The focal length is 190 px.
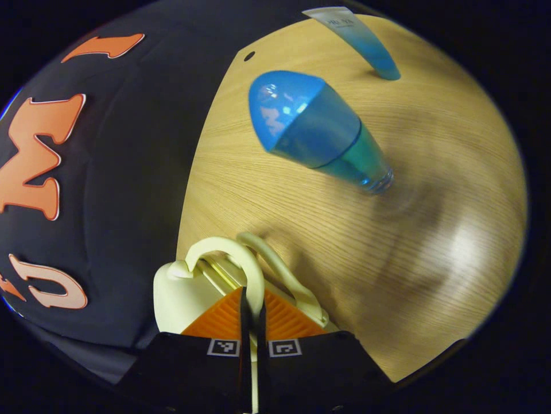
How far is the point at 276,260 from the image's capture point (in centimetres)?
14.4

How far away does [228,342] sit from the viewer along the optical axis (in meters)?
0.059

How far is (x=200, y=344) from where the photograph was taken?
53mm

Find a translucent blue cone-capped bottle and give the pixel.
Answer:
(318,135)

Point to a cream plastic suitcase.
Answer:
[183, 290]

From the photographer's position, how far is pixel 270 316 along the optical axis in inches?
3.58

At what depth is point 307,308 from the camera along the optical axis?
0.126 m

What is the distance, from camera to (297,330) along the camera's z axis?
0.256ft

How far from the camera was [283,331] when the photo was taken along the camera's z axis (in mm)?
77

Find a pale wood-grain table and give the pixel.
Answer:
(435, 241)
